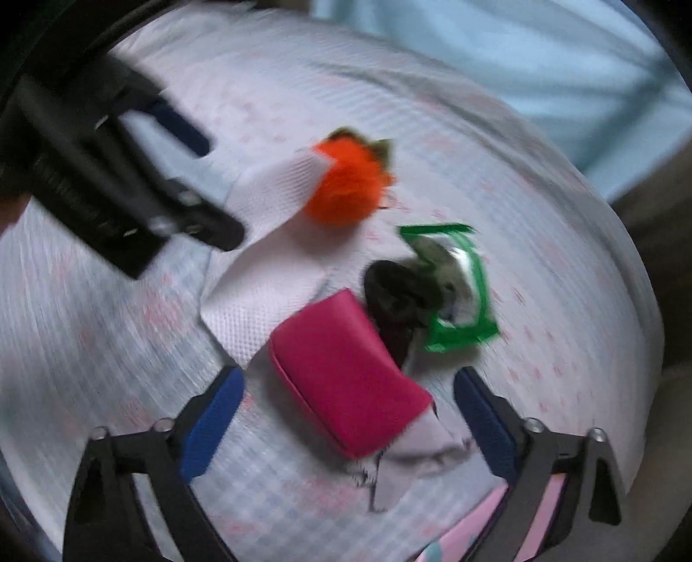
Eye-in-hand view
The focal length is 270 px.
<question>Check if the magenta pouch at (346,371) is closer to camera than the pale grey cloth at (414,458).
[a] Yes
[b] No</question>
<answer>[a] Yes</answer>
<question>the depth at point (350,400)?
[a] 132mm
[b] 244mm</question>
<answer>[a] 132mm</answer>
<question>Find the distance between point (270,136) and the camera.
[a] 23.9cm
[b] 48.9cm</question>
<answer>[a] 23.9cm</answer>
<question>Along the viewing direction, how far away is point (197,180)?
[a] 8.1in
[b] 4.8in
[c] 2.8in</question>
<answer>[a] 8.1in</answer>
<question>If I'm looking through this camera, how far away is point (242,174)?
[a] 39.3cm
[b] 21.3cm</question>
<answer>[b] 21.3cm</answer>
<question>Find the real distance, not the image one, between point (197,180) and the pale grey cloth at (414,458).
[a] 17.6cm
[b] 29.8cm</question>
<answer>[b] 29.8cm</answer>
